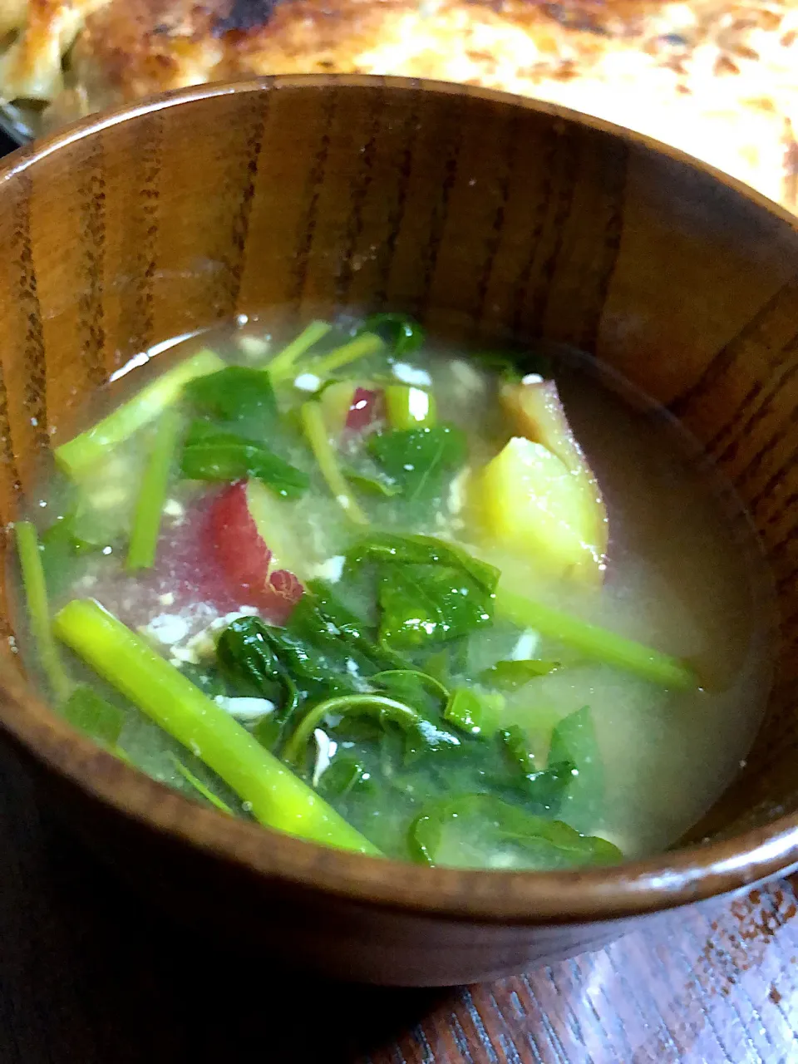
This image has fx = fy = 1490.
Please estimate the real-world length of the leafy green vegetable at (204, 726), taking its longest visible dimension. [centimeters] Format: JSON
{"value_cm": 4.8}
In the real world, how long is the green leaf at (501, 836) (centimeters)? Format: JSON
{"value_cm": 2.5}
